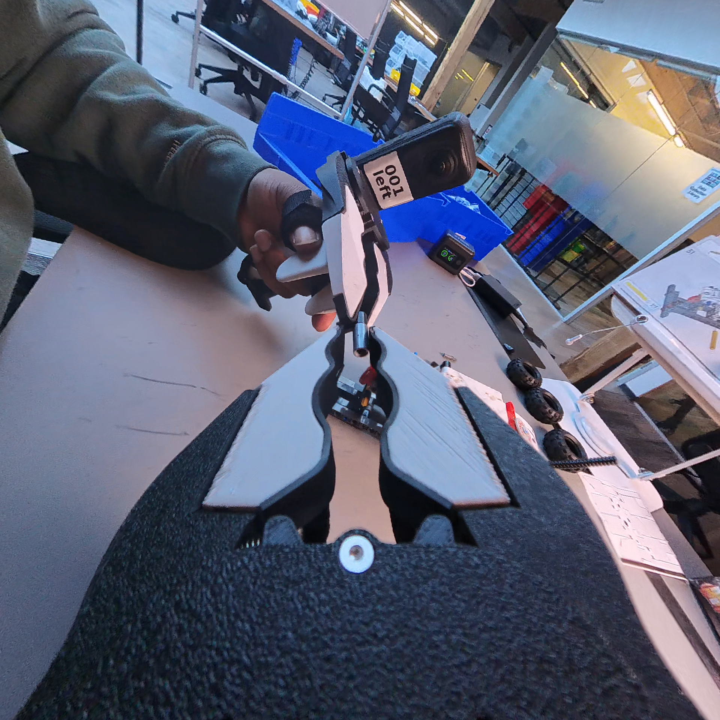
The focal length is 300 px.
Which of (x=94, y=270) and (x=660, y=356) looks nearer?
(x=94, y=270)

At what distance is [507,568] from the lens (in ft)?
0.16

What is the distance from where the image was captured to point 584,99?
4.22 m

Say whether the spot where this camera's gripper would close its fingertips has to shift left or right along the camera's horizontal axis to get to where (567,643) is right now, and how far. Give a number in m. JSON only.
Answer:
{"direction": "right", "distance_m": 0.029}

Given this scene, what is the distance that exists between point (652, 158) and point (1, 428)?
524.9cm

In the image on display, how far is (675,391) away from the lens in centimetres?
308.5

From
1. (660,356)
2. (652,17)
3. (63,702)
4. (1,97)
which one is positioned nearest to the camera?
(63,702)

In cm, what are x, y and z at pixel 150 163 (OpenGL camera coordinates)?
(-17.8, 16.7, -25.7)

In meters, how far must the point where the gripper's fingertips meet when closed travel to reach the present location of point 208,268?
0.22

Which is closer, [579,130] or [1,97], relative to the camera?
[1,97]

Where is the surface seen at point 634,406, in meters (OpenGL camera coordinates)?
(2.781, -0.469, -3.058)

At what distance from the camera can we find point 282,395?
0.09 metres

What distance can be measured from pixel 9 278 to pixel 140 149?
146 millimetres

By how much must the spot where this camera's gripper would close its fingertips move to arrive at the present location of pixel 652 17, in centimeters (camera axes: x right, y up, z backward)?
(332.6, 388.7, -328.4)

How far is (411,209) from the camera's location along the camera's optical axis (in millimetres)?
521

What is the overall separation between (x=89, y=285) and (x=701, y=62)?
5.43m

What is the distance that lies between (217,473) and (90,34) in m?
0.39

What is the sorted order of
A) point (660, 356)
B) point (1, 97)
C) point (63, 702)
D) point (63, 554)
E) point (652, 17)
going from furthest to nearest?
point (652, 17)
point (660, 356)
point (1, 97)
point (63, 554)
point (63, 702)

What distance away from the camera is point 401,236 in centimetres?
59.4

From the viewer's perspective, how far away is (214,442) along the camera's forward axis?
0.08 meters

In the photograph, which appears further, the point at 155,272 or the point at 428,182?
the point at 155,272

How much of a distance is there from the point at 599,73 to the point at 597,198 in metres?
1.85

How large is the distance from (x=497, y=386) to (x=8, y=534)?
472 mm

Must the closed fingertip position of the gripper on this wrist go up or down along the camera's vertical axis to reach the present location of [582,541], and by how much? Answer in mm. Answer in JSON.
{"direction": "down", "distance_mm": 49}

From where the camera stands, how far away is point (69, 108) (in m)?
0.24

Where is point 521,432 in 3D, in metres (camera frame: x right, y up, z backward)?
(0.132, -0.059, -0.247)

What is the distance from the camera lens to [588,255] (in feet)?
14.07
